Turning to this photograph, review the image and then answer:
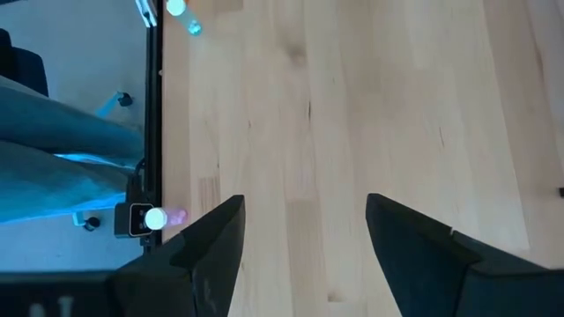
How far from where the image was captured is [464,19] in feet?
1.22

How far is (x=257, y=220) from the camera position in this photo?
39.5 cm

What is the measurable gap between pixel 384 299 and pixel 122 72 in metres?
1.58

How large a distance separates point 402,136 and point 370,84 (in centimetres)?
8.3

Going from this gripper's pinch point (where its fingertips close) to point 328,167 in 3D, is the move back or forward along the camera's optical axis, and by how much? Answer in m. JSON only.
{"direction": "forward", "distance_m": 0.276}

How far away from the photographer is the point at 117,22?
1.51 metres

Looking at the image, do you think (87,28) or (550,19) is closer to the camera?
(550,19)

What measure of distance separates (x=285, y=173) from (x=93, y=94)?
1513 mm

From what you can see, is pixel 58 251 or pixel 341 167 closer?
pixel 341 167

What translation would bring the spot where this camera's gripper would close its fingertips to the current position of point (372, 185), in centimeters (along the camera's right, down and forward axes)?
(10.7, 1.9, 26.0)

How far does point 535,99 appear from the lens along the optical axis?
34.3 centimetres

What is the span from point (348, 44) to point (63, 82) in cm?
173.5

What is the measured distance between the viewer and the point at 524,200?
33.1 cm

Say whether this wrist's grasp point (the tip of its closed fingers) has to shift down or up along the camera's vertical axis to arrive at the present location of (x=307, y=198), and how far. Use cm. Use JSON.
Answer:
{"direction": "down", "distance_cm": 3.8}

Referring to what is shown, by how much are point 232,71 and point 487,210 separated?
391 millimetres

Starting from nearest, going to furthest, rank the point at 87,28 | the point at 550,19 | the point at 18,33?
the point at 550,19, the point at 87,28, the point at 18,33

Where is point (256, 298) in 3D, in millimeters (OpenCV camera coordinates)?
(-35, 191, 381)

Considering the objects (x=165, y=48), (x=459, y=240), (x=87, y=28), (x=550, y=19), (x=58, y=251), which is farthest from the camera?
(x=87, y=28)

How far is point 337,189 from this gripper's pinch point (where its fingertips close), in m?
0.28

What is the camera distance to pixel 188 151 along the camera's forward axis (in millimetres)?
434

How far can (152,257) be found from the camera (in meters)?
0.06

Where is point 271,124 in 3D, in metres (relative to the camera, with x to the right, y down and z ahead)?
(-0.015, -0.046, 0.410)

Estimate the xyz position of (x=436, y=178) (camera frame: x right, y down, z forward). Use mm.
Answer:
(194, 27, 354)

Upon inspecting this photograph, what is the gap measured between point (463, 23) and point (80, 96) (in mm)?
1738

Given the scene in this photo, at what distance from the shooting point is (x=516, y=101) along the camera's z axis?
346 millimetres

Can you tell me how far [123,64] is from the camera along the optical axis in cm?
146.4
